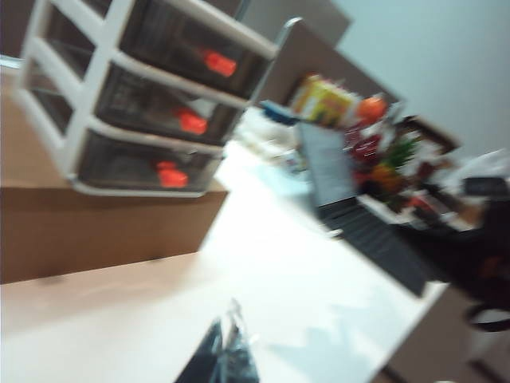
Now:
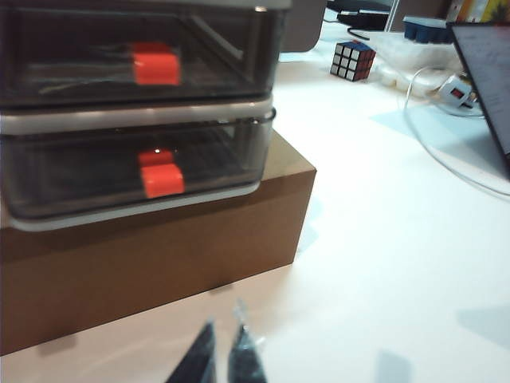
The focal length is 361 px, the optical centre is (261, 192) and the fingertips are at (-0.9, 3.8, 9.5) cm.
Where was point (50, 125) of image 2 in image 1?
[133, 139]
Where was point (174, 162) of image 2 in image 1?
[177, 170]
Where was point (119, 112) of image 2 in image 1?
[163, 140]
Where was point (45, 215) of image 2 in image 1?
[102, 185]
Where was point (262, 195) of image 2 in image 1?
[200, 200]
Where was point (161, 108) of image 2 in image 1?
[181, 142]
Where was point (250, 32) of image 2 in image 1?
[217, 111]
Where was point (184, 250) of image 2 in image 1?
[148, 227]
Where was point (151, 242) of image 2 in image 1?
[135, 217]
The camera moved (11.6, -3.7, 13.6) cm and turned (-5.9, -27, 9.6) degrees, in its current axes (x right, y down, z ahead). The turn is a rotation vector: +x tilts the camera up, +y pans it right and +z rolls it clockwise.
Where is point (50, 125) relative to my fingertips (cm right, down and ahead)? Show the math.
In image 1: (133, 139)
Lens distortion: small
With the camera's turn undone = (133, 139) rotated by (5.9, 27, -9.6) degrees = (297, 111)
Shift in x = 297 - 50 = 247 px
Pixels from centre = 297 - 261 = 36 px
Depth = (focal length * move right - pixels from centre * move ahead) / shift = (361 * 11.6 - 36 * 13.6) / 247 = (4187.6 - 489.6) / 247 = 3698 / 247 = 15.0 cm
Right of the camera = (x - centre x) * depth / focal length = (50 - 261) * 15.0 / 361 = -8.8 cm
Down from the camera = (y - centre y) * depth / focal length = (125 - 192) * 15.0 / 361 = -2.8 cm
From the fingertips = (right, down, depth) - fingertips = (-8.8, -2.8, 15.0) - (-0.9, 3.8, 9.5) = (-7.9, -6.6, 5.5) cm
Would the fingertips close on that exact spot? no
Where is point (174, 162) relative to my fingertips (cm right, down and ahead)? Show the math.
In image 1: (177, 170)
Lens distortion: small
With the camera's turn undone = (177, 170) rotated by (5.9, 27, -9.6) degrees = (344, 132)
Shift in x = 344 - 174 = 170 px
Pixels from centre = 344 - 261 = 83 px
Depth = (focal length * move right - pixels from centre * move ahead) / shift = (361 * 11.6 - 83 * 13.6) / 170 = (4187.6 - 1128.8) / 170 = 3058.8 / 170 = 18.0 cm
Right of the camera = (x - centre x) * depth / focal length = (174 - 261) * 18.0 / 361 = -4.3 cm
Down from the camera = (y - centre y) * depth / focal length = (162 - 192) * 18.0 / 361 = -1.5 cm
From the fingertips = (right, down, depth) - fingertips = (-4.3, -1.5, 18.0) - (-0.9, 3.8, 9.5) = (-3.4, -5.3, 8.5) cm
Would the fingertips close on that exact spot? no
